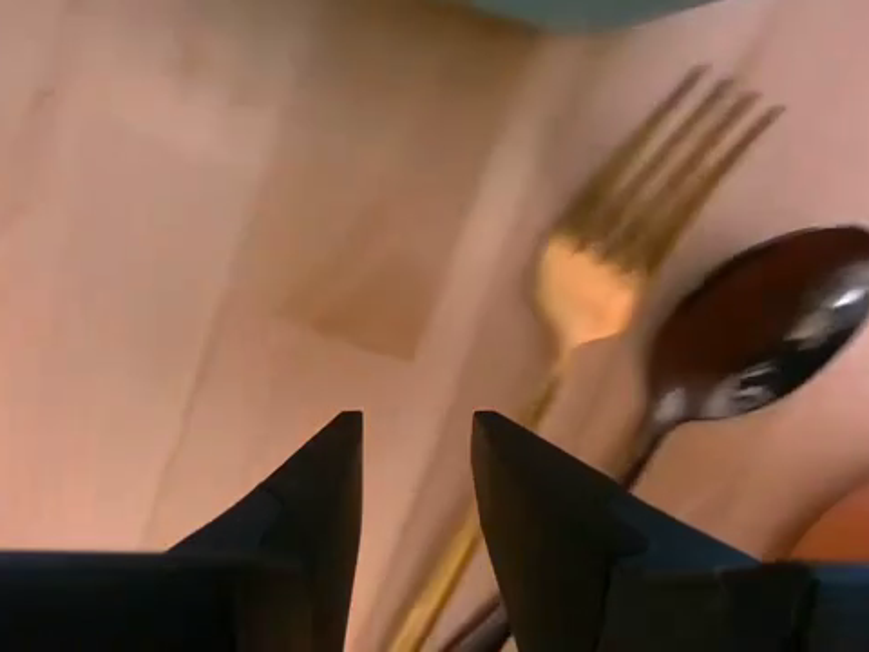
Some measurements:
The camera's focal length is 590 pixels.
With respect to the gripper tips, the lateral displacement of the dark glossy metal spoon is 3 inches to the right.
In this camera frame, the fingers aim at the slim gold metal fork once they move up.
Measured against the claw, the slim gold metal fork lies right.
